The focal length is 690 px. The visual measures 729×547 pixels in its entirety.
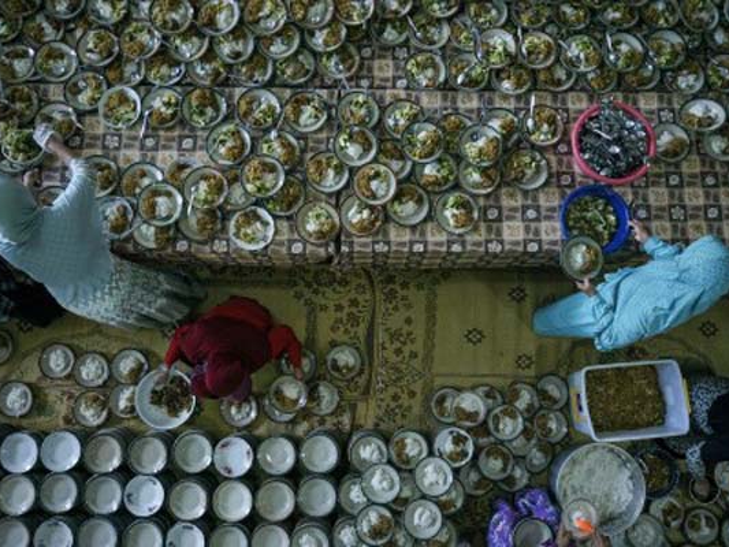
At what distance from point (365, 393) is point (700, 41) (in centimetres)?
283

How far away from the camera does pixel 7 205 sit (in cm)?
271

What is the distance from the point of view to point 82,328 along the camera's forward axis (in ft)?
14.0

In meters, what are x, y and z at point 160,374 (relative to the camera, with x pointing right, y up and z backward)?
(-1.15, -0.57, -3.89)

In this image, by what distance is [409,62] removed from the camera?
3.84 m

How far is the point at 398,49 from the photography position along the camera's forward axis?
388 cm

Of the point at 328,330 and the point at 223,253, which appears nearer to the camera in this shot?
the point at 223,253

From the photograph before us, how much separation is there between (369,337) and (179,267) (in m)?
1.25

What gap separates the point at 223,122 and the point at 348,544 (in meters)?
2.36

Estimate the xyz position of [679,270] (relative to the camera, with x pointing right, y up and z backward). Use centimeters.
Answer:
(137, 1, -298)

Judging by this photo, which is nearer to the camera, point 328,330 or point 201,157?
point 201,157

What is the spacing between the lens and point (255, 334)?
3535mm

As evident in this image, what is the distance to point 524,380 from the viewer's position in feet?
13.9

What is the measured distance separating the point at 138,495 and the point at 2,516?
0.76 m

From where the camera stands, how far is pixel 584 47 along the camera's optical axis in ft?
12.6

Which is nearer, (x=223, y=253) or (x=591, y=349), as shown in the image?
(x=223, y=253)

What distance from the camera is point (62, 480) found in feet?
12.4

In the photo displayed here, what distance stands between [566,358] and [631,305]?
1.17 metres

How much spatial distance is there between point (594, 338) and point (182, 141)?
8.33 feet

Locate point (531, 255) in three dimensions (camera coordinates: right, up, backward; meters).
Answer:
(0.87, 0.10, -3.59)

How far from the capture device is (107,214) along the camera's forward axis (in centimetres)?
355
